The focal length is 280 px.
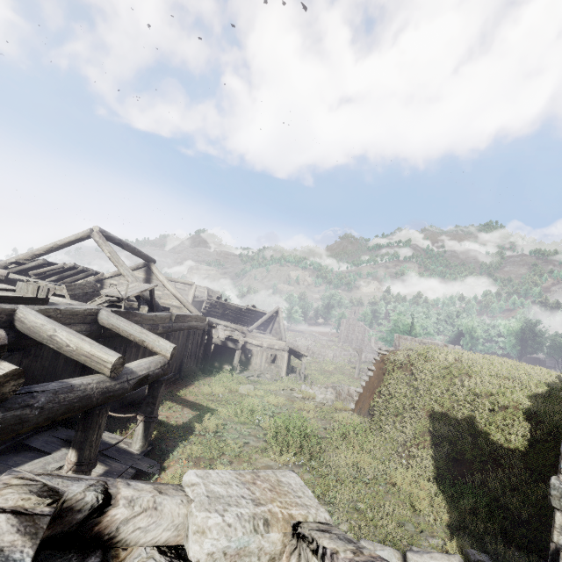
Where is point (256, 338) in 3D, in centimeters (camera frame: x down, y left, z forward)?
(523, 220, 2556)

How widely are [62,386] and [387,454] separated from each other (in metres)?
8.69

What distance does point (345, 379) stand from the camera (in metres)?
30.2

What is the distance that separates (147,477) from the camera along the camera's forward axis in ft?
20.4

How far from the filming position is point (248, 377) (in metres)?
22.7

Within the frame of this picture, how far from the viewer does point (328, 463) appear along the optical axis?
7234 millimetres

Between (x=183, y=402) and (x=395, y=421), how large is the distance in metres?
8.03

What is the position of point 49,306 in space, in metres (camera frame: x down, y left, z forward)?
(0.59, 5.41, 6.57)

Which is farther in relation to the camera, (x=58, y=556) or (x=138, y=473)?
(x=138, y=473)

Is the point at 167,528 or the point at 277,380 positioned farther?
the point at 277,380

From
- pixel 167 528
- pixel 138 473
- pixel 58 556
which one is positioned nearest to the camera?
pixel 58 556

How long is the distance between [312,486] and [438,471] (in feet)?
11.5

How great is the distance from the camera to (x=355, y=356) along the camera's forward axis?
51.8m

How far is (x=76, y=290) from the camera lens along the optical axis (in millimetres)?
8938

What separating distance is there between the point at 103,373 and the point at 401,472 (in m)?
7.50

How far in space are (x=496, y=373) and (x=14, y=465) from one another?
42.0 ft

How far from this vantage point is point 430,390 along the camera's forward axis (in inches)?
380

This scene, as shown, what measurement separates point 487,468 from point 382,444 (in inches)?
114

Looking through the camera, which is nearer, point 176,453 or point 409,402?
point 176,453

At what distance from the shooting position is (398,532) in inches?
216

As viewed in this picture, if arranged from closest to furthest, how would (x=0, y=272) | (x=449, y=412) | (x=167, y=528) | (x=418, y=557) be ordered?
(x=167, y=528), (x=418, y=557), (x=449, y=412), (x=0, y=272)

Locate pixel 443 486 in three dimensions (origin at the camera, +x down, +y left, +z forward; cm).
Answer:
(503, -398, 690)

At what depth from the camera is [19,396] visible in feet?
12.2
